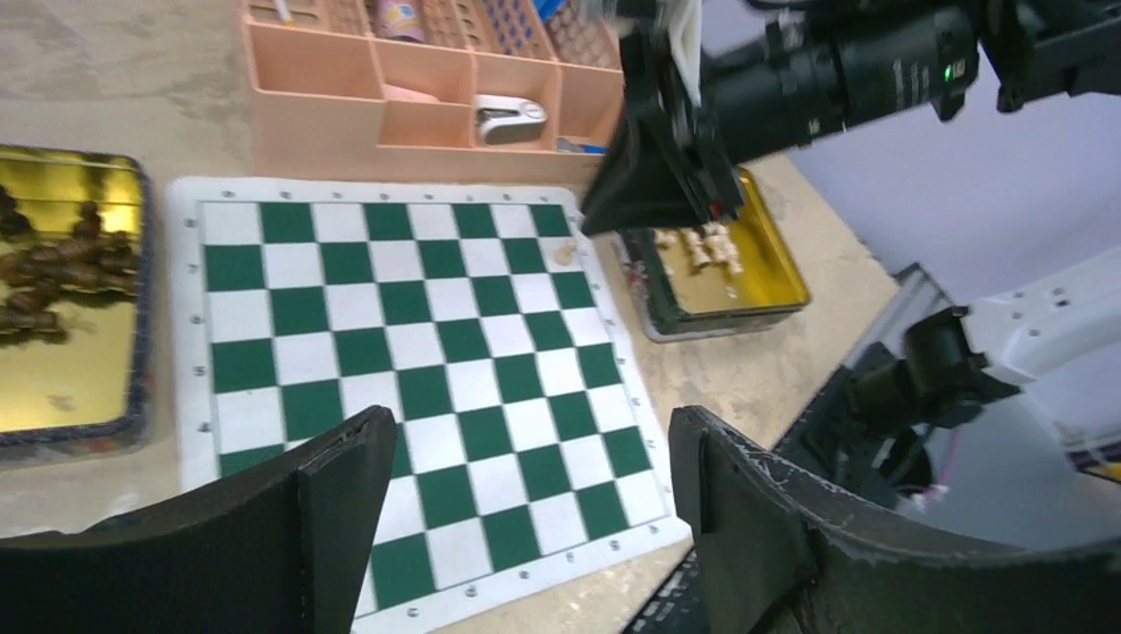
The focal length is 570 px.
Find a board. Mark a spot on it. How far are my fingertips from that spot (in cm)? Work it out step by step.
Where the fingertips would meet: pixel (539, 418), depth ≈ 14.8 cm
Board: pixel (368, 293), depth ≈ 42.0 cm
Ahead = object depth - fingertip depth = 42.0 - 14.8 = 27.2 cm
Right of the fingertips ≈ -14.1 cm
Down from the fingertips ≈ -4.6 cm
Distance = sqrt(ahead^2 + right^2 + down^2) = sqrt(27.2^2 + (-14.1)^2 + (-4.6)^2) = 31.0 cm
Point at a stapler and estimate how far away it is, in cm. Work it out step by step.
Location: (512, 118)
Edge pixels: (476, 120), (546, 120)
Size in the image = 546 - 476 = 70 px
True size ≈ 6.3 cm
Depth = focal length * true size / size in the image = 570 * 6.3 / 70 = 51.3 cm
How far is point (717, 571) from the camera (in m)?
0.111
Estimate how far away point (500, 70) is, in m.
0.485
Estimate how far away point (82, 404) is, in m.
0.316
